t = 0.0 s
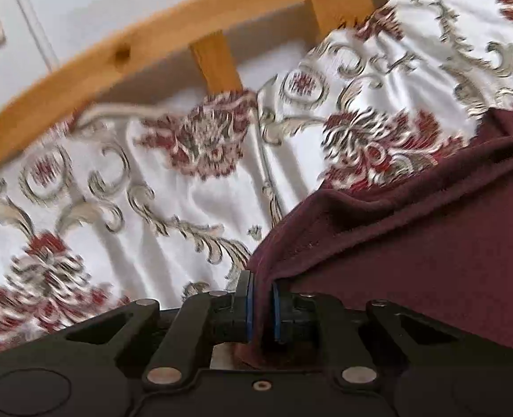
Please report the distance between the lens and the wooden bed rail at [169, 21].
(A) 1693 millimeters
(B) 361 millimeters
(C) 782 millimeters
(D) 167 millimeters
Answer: (B)
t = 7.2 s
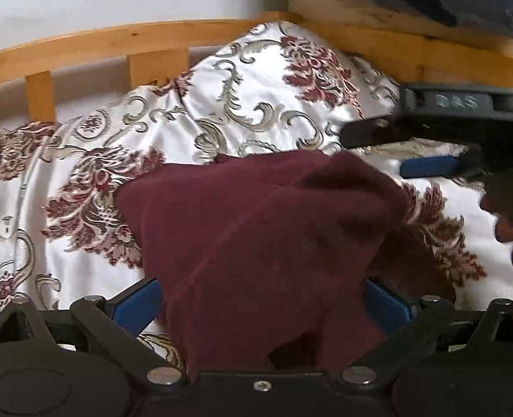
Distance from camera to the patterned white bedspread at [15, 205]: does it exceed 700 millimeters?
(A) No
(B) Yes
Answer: (A)
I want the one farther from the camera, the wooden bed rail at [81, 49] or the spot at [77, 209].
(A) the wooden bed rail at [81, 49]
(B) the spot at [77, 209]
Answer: (A)
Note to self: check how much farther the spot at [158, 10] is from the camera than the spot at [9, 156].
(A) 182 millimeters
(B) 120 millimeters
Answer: (A)
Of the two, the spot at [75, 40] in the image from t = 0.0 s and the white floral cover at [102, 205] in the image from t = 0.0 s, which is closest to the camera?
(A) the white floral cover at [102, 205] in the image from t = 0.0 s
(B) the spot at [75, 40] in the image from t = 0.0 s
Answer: (A)
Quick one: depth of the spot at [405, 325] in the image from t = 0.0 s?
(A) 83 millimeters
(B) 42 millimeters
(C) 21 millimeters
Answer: (A)
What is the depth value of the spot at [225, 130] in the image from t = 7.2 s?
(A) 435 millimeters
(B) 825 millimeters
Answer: (A)
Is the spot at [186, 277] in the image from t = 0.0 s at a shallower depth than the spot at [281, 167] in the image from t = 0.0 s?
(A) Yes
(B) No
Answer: (A)
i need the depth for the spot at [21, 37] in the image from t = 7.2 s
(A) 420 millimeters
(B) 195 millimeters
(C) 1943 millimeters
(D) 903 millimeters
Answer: (A)
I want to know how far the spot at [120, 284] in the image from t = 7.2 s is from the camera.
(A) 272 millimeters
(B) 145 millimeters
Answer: (A)
